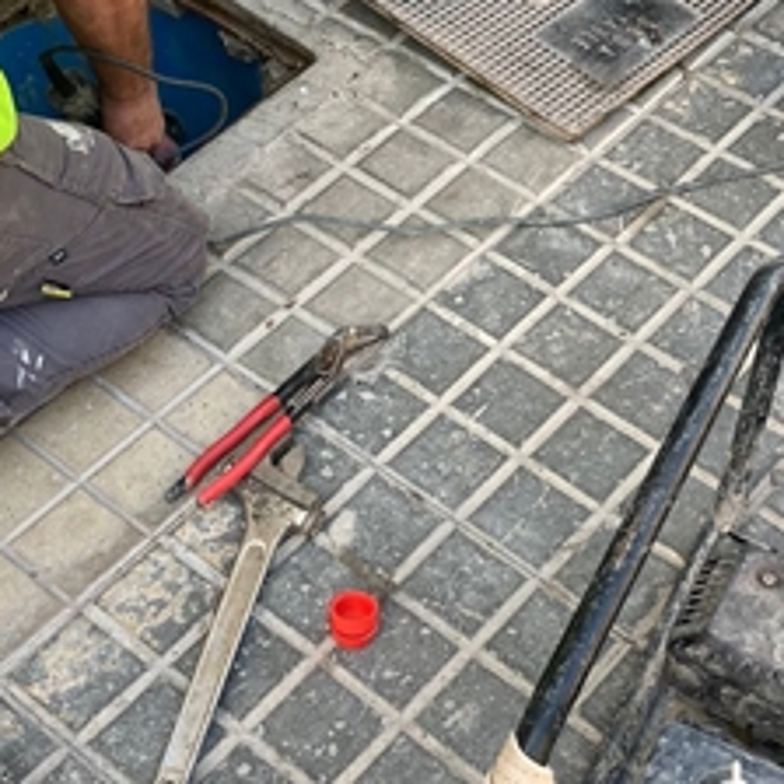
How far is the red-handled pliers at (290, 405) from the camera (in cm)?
269.9
